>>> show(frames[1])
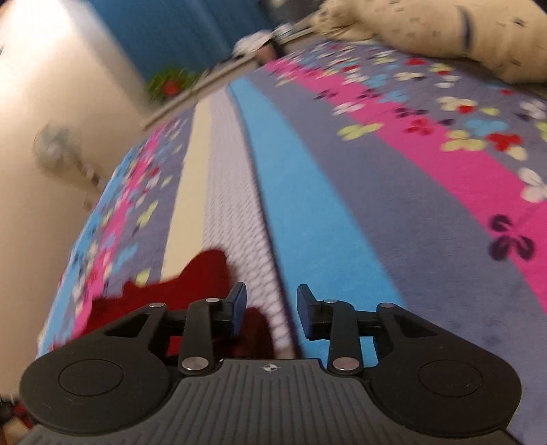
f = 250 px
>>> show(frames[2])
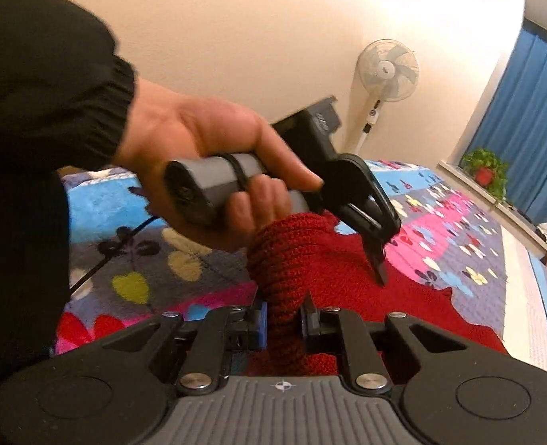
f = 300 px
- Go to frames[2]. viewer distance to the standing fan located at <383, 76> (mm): 1674
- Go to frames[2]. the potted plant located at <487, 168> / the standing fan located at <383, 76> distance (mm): 996
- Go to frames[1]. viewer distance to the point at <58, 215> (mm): 1415
